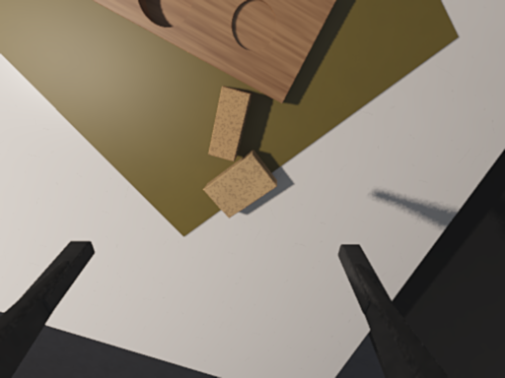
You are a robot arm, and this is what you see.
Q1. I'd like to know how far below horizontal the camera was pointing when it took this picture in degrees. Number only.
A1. 68

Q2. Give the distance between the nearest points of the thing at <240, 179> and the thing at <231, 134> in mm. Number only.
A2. 5

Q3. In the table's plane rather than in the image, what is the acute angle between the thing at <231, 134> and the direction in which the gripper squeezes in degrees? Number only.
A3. 77

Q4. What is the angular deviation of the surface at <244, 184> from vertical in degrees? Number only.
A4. 90

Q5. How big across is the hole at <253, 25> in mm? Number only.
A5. 40

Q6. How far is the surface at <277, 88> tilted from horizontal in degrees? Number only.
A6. 0

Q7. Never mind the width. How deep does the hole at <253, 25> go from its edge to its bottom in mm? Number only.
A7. 4

